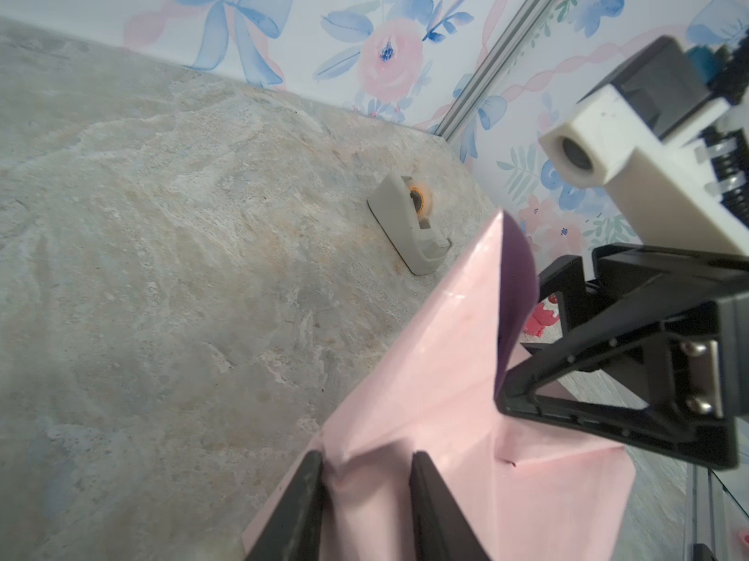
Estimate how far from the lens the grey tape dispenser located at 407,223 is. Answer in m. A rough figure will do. Depth: 0.37 m.
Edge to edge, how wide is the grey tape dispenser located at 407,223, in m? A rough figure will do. roughly 0.06 m
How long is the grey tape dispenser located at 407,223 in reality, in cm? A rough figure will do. 12 cm or so.
